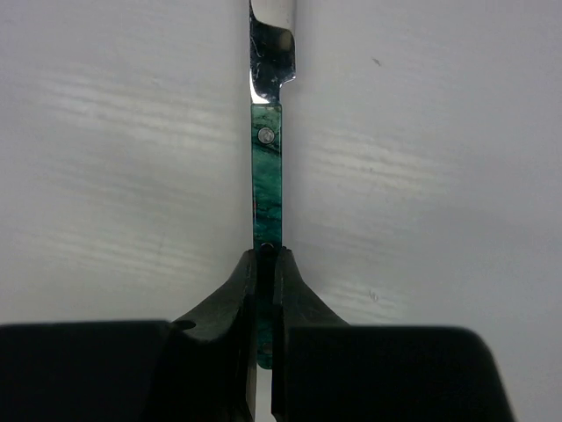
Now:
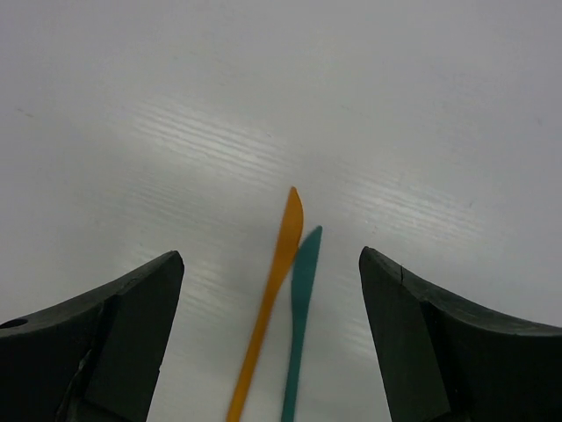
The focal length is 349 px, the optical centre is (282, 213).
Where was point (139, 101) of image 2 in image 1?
out of view
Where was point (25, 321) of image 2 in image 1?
on the gripper
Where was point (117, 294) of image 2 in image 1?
on the gripper
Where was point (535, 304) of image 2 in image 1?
out of view
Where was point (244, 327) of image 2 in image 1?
out of view
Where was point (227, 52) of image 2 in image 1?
out of view
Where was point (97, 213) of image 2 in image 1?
out of view
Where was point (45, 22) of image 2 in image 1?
out of view
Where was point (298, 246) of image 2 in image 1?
out of view
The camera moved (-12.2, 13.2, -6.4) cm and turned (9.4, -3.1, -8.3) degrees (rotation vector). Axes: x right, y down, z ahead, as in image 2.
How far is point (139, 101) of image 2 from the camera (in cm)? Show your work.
Same point in image 1: out of view, so can't triangulate
Depth by eye ≈ 22.2 cm
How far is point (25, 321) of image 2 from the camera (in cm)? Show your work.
Same point in image 1: it moves with the camera, so can't triangulate
Depth by eye ≈ 7.8 cm
